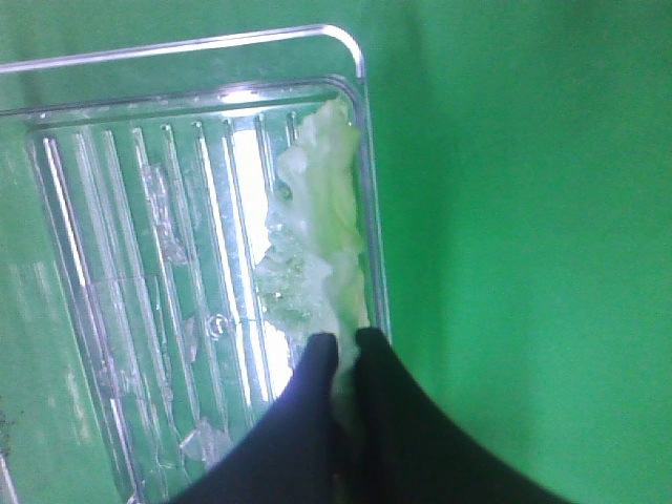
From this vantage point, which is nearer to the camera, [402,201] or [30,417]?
[402,201]

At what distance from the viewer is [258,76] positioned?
0.583ft

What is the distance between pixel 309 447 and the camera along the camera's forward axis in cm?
7.4

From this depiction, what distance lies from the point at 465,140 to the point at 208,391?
142 mm

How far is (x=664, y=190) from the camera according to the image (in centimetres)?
17.3

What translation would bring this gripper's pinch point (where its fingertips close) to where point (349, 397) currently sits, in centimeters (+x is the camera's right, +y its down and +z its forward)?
(0.2, 0.0, -1.9)

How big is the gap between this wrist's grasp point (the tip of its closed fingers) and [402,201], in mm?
81

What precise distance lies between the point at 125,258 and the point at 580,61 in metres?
0.175

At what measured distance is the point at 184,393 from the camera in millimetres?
218

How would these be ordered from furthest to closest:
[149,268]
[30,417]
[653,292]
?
[30,417] → [149,268] → [653,292]

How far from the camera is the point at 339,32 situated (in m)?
0.171

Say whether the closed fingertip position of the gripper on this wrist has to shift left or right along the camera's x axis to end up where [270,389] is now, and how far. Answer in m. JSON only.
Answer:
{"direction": "left", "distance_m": 0.027}

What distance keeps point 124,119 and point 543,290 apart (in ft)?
0.529

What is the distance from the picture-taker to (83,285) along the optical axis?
210 mm

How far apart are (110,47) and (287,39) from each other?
6.2 centimetres

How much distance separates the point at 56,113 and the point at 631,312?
8.47 inches

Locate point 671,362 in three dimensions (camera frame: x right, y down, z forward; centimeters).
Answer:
(11.9, 4.6, 18.9)

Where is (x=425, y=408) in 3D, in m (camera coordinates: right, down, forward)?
(0.014, 0.028, 0.084)

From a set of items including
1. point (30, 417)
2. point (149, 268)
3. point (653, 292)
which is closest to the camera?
point (653, 292)

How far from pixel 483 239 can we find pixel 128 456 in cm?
17.7

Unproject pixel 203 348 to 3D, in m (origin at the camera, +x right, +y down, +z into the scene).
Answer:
(-0.053, 0.046, 0.211)

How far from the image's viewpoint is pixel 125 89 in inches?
7.26

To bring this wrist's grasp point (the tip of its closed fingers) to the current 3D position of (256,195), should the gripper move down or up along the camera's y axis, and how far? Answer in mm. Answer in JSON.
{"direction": "up", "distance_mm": 45}

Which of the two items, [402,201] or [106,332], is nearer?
[402,201]

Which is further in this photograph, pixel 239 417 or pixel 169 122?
pixel 239 417

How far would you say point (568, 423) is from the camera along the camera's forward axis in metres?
0.200

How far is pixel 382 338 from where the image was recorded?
0.112 m
